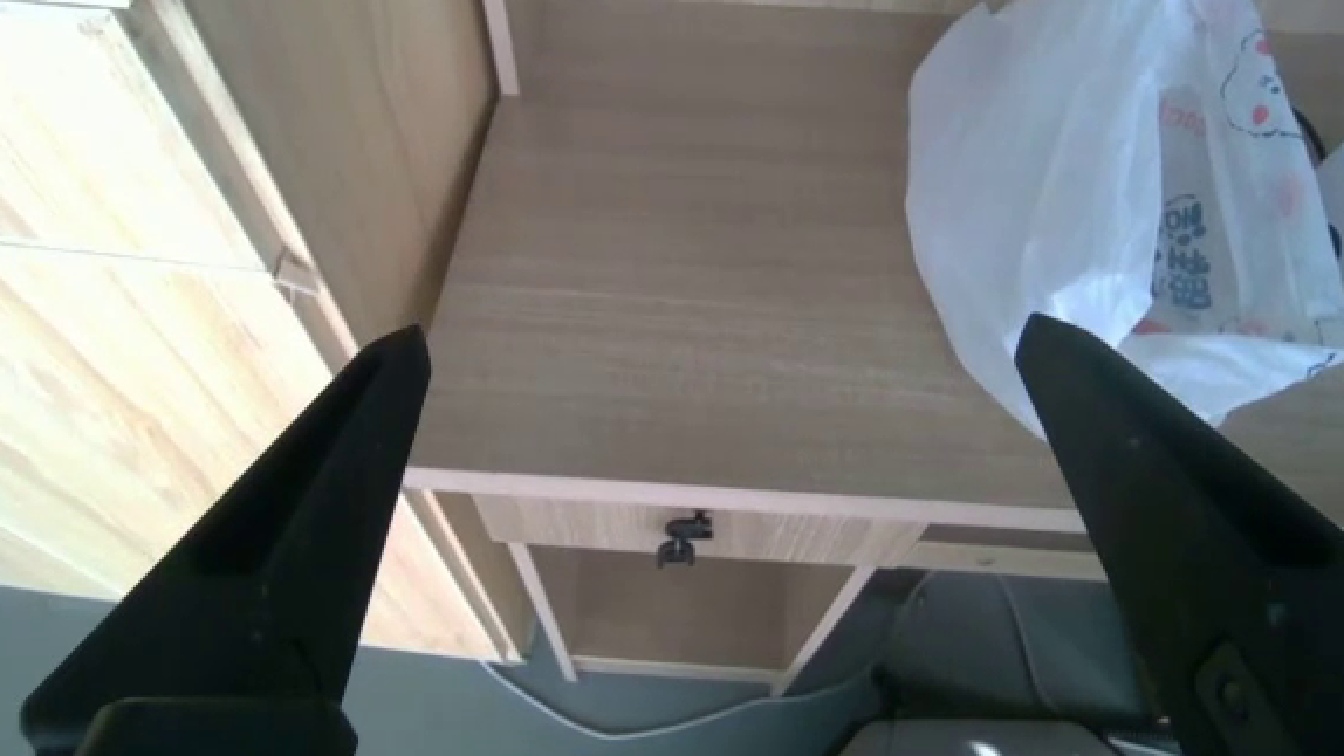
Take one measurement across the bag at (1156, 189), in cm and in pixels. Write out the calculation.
Actual size ~ 24.5 cm
Edge pixels: (926, 286), (1304, 128)
Size in pixels = sqrt((1304 - 926)**2 + (286 - 128)**2) = 410 px
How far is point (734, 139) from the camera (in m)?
0.588
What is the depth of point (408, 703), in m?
1.036
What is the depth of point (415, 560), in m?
0.688
